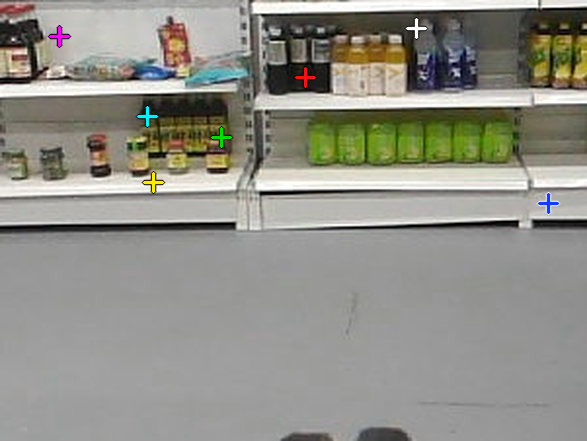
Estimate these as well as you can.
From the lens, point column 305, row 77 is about 3.18 metres away.
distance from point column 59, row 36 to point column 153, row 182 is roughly 0.65 metres
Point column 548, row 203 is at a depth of 3.03 metres.
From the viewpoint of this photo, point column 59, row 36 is 3.41 metres away.
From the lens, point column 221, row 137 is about 3.28 metres away.
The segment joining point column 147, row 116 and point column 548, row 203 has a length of 1.37 metres.
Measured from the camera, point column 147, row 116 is 3.31 metres away.
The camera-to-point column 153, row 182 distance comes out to 3.20 metres.
